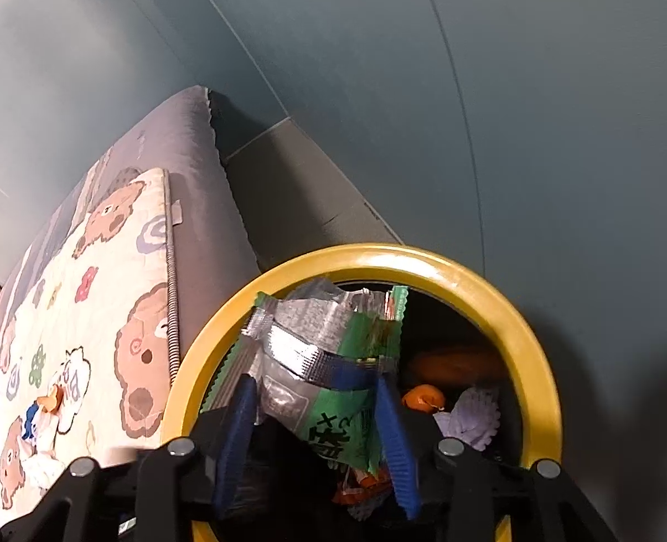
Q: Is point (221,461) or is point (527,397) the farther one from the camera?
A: point (527,397)
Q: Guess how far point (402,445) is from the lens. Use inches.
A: ~3.2 inches
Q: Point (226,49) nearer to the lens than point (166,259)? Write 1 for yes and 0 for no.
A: 0
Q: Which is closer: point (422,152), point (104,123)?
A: point (422,152)
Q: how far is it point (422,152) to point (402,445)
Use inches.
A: ~15.8 inches
